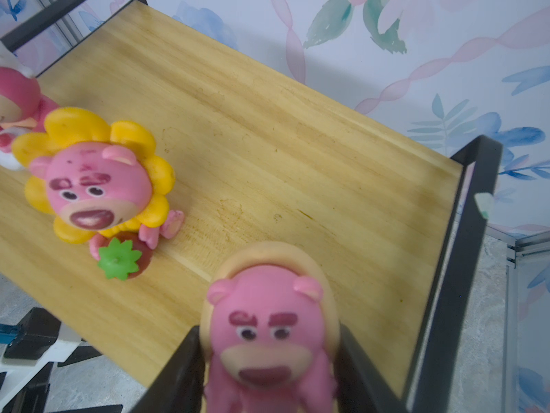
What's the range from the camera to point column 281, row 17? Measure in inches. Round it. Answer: Roughly 14 in from the viewpoint.
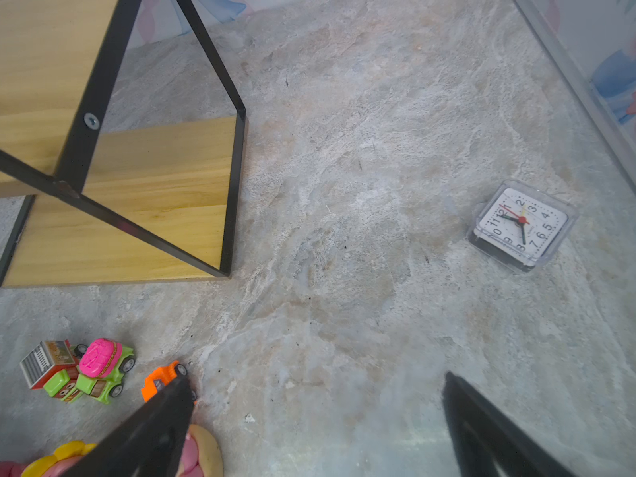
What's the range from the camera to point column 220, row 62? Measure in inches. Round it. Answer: Roughly 11 in from the viewpoint.
